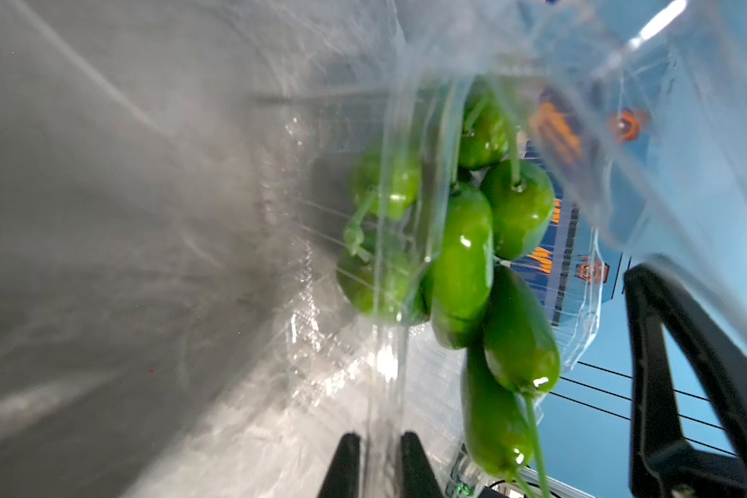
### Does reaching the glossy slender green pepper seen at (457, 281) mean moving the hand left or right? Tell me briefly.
Right, I think.

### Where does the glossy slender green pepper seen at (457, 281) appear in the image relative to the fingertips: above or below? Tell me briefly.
The glossy slender green pepper seen at (457, 281) appears above the fingertips in the image.

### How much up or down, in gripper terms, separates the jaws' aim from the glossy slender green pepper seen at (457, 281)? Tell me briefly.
1.0 in up relative to the gripper axis.

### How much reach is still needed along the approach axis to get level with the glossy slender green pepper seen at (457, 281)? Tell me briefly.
Approx. 1.5 in.

